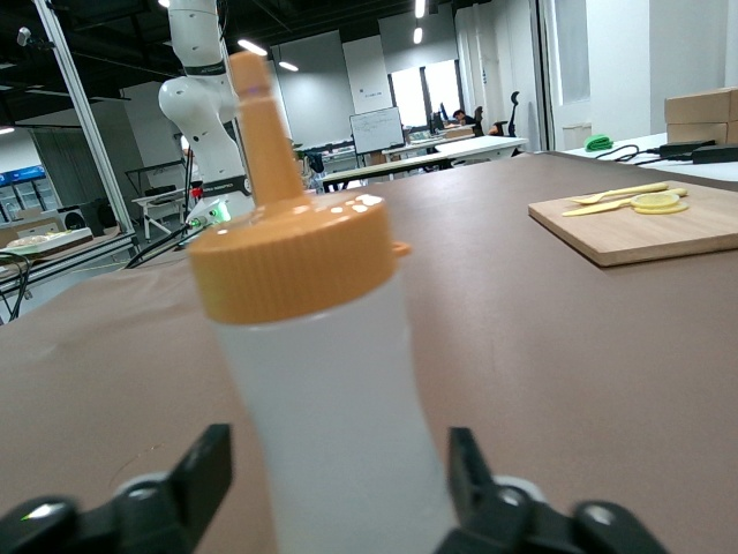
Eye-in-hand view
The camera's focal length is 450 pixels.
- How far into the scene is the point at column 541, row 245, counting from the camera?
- Maybe 58.8 centimeters.
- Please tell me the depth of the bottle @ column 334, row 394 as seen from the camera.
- Approximately 9.6 centimeters.
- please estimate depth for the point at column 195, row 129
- Depth: 107.7 centimeters.
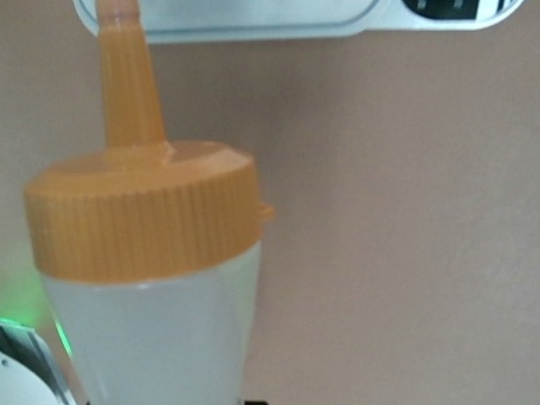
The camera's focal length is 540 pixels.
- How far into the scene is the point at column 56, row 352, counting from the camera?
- Maybe 53.9 centimeters.
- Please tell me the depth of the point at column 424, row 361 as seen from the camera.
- Approximately 40.6 centimeters.
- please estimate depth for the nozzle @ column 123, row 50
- Depth: 10.4 centimeters.
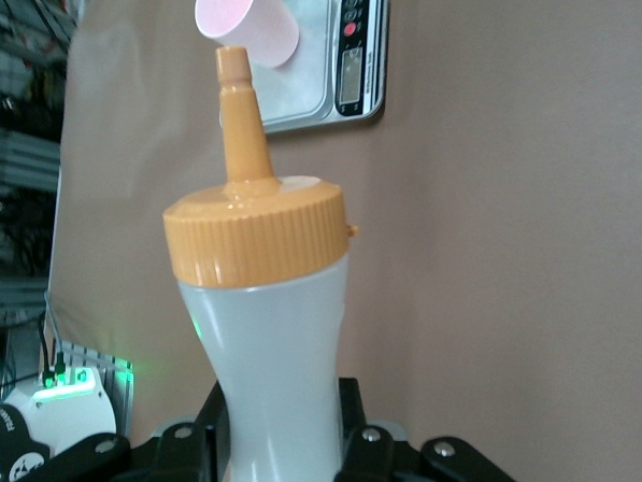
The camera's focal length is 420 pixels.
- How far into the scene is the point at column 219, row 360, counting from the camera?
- Maybe 10.6 centimeters.
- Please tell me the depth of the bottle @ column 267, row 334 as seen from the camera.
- Approximately 9.8 centimeters.
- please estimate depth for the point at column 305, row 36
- Depth: 43.6 centimeters.
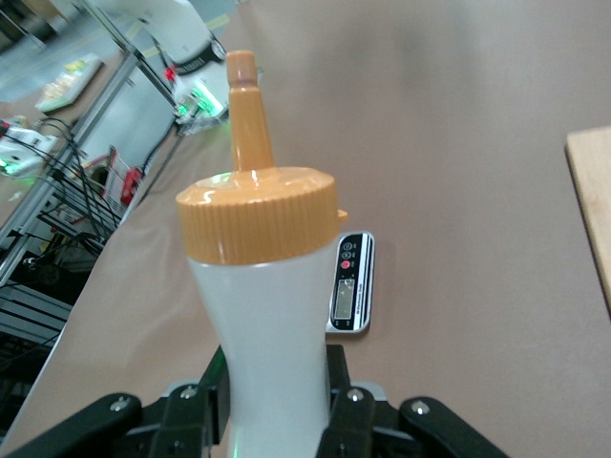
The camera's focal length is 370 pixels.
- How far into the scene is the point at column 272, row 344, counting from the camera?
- Maybe 10.7 centimeters.
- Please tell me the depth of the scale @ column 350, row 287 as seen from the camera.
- Approximately 48.2 centimeters.
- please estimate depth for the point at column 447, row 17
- Depth: 75.1 centimeters.
